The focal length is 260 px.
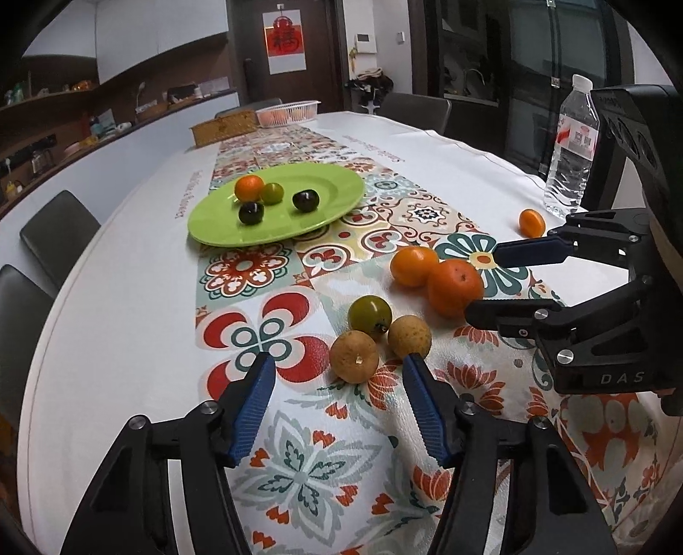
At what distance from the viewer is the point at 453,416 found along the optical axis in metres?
0.072

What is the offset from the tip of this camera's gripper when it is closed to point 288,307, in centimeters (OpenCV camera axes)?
(-3.6, -2.2, 5.8)

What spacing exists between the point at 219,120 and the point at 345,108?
1629 mm

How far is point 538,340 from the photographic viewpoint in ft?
0.293

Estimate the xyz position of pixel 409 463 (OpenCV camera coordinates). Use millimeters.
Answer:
(35, 86, 106)

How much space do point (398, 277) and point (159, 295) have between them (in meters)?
0.218

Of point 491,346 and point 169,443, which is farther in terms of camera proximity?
point 491,346

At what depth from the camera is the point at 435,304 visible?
161 millimetres

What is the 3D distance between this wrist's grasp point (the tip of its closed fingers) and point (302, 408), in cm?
3.6

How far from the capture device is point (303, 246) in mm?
241

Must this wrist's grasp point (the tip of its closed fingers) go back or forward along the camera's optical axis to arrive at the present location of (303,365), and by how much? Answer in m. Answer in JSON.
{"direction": "forward", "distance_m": 0.023}

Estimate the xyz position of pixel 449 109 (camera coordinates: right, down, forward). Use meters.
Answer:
(0.311, -0.504, 0.558)

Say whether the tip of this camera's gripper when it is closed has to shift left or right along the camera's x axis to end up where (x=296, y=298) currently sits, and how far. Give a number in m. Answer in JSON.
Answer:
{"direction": "left", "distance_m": 0.031}

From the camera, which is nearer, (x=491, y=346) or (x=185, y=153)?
(x=491, y=346)

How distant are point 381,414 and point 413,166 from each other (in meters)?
0.388

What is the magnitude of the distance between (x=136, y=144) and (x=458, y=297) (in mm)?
2120

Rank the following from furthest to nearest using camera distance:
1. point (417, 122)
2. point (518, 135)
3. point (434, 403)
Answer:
point (518, 135) > point (417, 122) > point (434, 403)

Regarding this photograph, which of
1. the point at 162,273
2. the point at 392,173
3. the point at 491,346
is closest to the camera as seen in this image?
the point at 491,346

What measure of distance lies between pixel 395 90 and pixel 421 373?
231.9 cm

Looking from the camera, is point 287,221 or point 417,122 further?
point 417,122

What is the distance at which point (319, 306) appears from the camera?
0.187 m

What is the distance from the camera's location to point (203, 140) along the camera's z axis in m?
0.785

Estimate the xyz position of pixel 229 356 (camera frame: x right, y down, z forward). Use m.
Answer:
(-0.072, 0.045, 0.161)

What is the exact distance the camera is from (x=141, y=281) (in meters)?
0.230

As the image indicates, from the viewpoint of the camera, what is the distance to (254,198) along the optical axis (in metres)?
0.302

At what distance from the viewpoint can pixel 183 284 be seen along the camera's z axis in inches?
8.60

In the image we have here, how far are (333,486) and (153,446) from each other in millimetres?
87
